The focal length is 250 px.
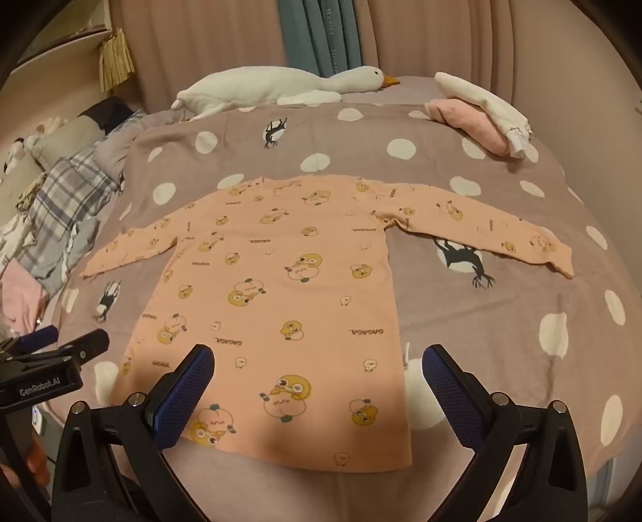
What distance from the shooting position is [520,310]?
228 millimetres

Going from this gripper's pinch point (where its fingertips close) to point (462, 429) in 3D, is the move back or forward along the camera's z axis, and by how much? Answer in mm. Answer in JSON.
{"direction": "back", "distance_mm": 65}

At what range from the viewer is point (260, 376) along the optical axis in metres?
0.231

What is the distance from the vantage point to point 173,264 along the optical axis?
1.203 feet

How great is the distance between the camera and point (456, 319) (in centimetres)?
24.1

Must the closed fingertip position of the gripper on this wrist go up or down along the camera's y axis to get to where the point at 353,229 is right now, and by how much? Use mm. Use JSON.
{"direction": "up", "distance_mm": 104}

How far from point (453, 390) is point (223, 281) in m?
0.310

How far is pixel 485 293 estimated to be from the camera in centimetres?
25.3

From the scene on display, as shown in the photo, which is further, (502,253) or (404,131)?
(404,131)

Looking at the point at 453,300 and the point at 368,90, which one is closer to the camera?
the point at 453,300

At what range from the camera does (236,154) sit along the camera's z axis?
57.3cm

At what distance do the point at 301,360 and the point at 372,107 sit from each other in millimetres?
665

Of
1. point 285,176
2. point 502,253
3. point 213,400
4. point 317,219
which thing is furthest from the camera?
point 285,176

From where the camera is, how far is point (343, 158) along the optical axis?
19.81 inches

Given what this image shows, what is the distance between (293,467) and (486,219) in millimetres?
427

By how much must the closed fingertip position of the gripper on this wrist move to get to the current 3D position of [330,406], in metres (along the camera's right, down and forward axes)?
(0.008, 0.082, 0.077)

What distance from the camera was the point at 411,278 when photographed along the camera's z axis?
287mm

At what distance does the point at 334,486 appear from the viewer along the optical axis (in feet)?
0.513

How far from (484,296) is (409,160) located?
351 mm

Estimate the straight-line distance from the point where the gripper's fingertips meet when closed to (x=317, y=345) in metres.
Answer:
0.124

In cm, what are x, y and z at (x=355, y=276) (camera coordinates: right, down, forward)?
(4.2, 0.0, 29.6)

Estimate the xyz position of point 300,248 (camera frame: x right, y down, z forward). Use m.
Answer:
(-0.027, -0.039, 0.342)

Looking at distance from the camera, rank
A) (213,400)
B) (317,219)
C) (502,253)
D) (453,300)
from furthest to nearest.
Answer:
(317,219), (502,253), (453,300), (213,400)

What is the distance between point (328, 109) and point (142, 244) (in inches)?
22.45

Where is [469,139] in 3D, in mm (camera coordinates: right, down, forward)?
(367, -339, 463)

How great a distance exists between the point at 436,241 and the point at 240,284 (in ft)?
0.898

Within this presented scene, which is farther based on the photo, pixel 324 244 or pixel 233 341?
pixel 324 244
